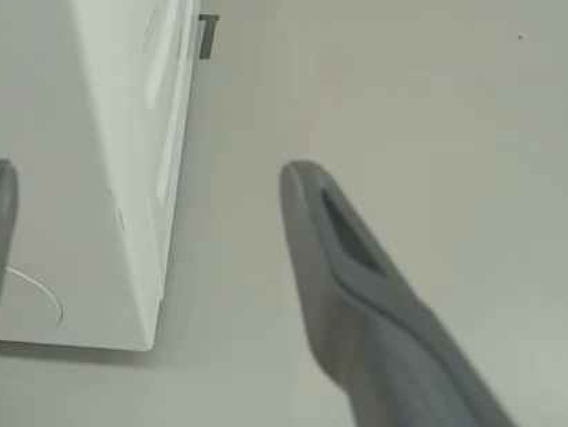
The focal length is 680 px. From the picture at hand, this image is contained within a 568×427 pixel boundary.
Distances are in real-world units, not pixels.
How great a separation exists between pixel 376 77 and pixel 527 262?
9.86 inches

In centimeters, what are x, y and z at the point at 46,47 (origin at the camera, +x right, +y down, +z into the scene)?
(-10.2, -7.2, 27.4)

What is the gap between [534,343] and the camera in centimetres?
54.3

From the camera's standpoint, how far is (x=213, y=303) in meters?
0.547

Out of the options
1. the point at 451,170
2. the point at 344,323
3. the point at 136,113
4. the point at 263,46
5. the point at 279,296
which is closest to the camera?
the point at 344,323

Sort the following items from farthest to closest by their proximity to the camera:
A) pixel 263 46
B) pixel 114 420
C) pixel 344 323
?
pixel 263 46 > pixel 114 420 > pixel 344 323

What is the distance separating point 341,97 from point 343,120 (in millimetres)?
35

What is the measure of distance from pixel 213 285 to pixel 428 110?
0.293 m

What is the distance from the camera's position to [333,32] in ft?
2.588

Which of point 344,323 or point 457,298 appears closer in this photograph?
point 344,323

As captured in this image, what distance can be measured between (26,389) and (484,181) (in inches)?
16.95

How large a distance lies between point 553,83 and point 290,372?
1.385ft

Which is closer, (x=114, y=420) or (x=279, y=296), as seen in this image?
(x=114, y=420)

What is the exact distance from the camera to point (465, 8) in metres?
0.821

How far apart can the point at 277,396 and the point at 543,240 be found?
10.29 inches

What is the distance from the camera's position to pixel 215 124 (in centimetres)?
68.3

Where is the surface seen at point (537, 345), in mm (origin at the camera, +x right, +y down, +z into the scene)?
(176, 93, 542)

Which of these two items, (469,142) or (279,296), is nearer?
(279,296)

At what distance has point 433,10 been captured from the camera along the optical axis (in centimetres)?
82.0

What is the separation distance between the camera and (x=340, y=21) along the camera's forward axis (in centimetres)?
80.4

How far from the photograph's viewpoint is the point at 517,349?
0.539 meters

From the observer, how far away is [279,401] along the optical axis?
49.8cm

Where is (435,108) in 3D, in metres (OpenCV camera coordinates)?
(0.144, -0.105, 0.707)
